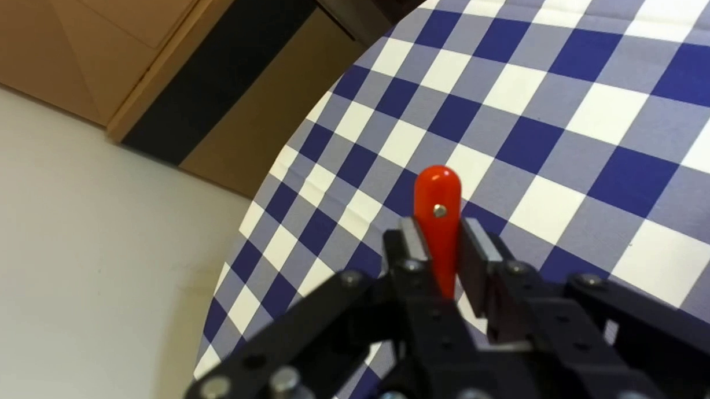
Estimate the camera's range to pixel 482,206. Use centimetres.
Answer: Measured from the camera, pixel 482,206 is 37.2 cm away.
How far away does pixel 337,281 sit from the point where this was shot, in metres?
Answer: Pixel 337,281 sits 0.120 m from the camera.
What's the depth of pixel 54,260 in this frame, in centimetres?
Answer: The distance from the camera to pixel 54,260 is 73.2 cm.
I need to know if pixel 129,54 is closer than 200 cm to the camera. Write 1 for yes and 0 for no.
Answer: 1
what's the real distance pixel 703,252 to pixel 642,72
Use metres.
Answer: Between pixel 703,252 and pixel 642,72, the distance is 0.143 m.
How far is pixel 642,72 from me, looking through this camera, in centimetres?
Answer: Relative to the camera, pixel 642,72 sits at a depth of 32.5 cm.
